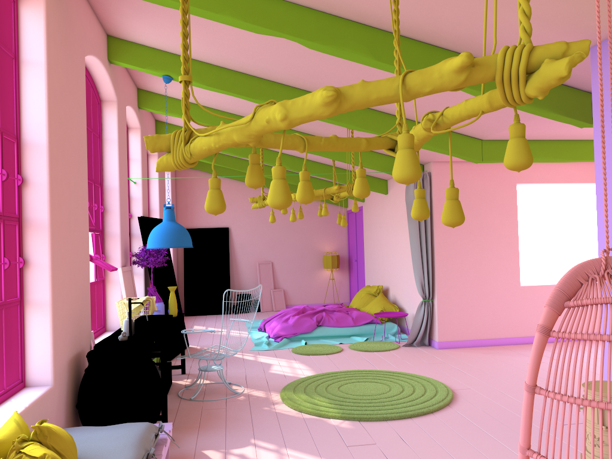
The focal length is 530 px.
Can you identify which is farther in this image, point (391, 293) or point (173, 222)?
point (391, 293)

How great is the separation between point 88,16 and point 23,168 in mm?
2103

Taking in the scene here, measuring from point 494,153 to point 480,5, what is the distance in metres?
3.24

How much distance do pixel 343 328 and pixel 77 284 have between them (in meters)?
5.76

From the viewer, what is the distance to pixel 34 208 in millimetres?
3900

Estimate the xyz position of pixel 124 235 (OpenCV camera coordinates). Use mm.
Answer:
(-2294, -6, 6704)

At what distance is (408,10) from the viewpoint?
13.0ft

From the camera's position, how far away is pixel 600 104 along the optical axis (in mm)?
2034

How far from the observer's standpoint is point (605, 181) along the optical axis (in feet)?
6.64

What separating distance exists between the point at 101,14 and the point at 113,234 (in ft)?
8.17

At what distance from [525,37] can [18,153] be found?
3.52 m

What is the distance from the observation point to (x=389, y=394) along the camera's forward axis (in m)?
5.67

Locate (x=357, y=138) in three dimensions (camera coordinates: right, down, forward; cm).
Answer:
(29, -55, 298)

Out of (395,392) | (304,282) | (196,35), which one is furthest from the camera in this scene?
(304,282)

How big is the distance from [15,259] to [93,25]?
2791mm

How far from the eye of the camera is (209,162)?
11926 millimetres

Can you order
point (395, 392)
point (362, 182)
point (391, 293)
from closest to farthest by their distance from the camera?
point (362, 182)
point (395, 392)
point (391, 293)

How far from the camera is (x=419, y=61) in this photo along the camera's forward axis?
14.4 feet

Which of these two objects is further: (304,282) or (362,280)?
(304,282)

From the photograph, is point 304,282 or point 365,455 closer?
point 365,455

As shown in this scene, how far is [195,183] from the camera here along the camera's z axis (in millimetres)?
13693

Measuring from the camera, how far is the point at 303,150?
110 inches

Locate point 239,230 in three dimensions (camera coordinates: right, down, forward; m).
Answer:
(-1.72, -0.14, 13.84)
